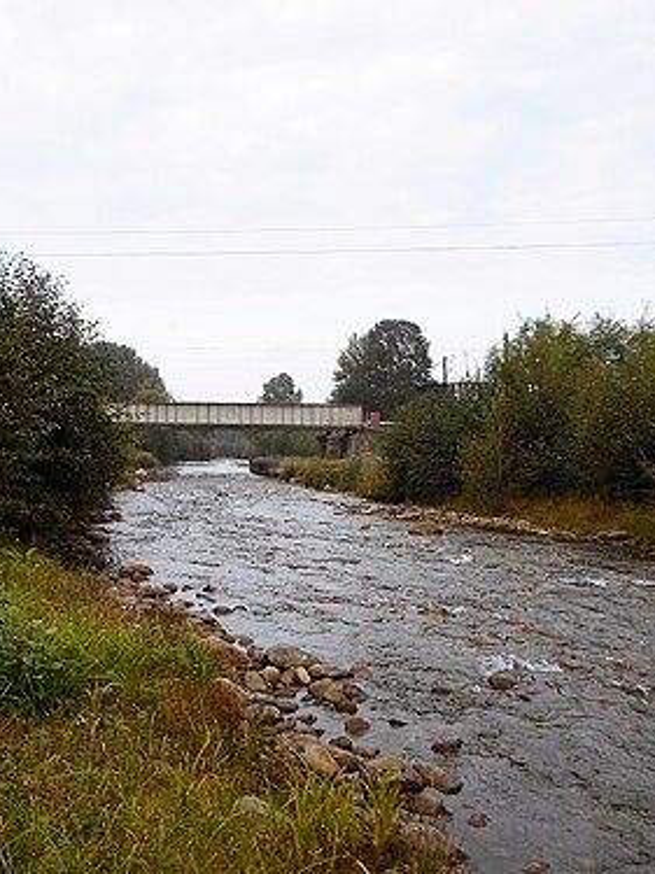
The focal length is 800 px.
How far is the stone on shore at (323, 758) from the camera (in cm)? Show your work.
Endpoints: (303, 747), (341, 773)
Actual size ≈ 39.3 cm
Size in the image = sqrt((341 - 303)^2 + (773 - 747)^2) = 46 px
Depth = focal length * actual size / size in the image = 800 * 39.3 / 46 = 683.5 cm
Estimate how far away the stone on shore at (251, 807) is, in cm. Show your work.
Endpoints: (234, 801), (270, 813)
Actual size ≈ 24.2 cm
Size in the image = sqrt((270 - 234)^2 + (813 - 801)^2) = 38 px
Depth = focal length * actual size / size in the image = 800 * 24.2 / 38 = 509.5 cm
